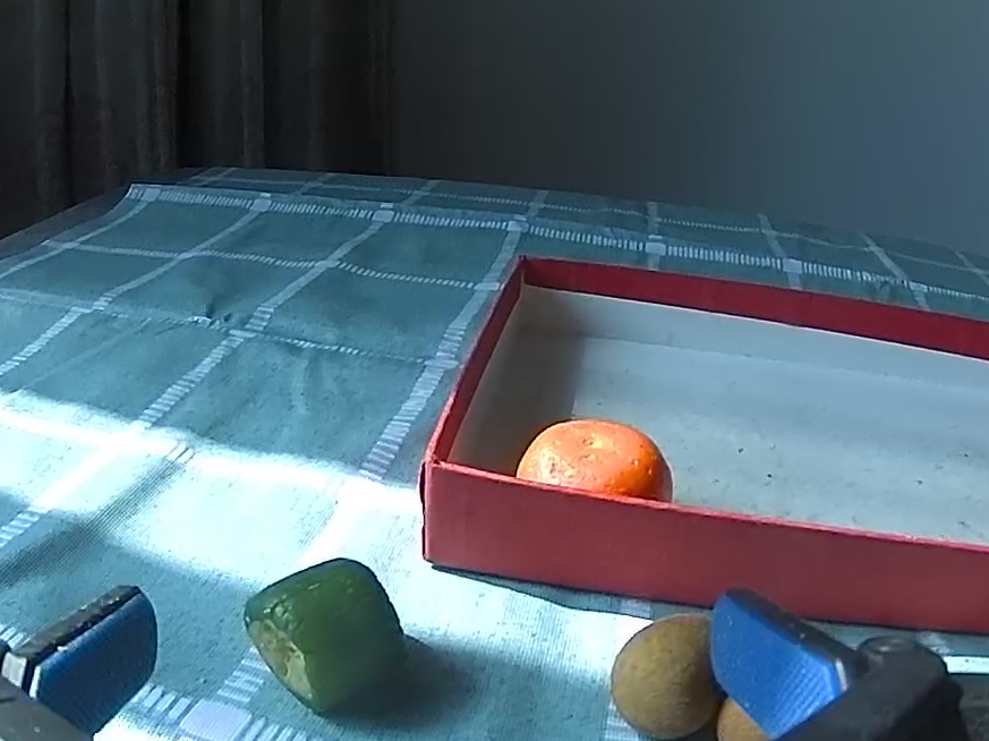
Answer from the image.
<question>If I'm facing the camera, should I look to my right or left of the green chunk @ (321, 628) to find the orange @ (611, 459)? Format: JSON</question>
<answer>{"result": "left"}</answer>
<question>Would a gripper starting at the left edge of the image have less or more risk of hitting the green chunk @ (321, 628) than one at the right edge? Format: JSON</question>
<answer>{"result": "more"}</answer>
